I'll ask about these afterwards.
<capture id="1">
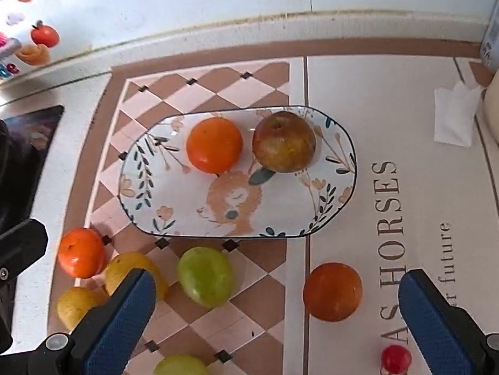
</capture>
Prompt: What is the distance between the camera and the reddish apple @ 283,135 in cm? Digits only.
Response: 32.8

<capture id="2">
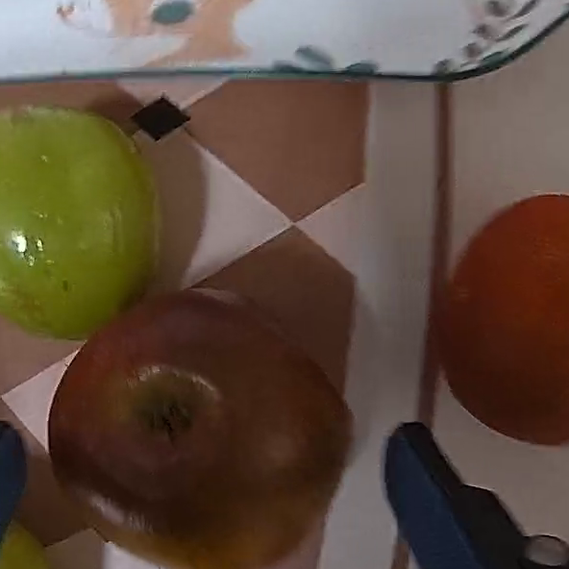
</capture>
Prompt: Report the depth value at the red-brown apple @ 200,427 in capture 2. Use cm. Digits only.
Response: 10.2

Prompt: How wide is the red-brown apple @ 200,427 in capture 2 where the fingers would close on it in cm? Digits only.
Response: 5.8

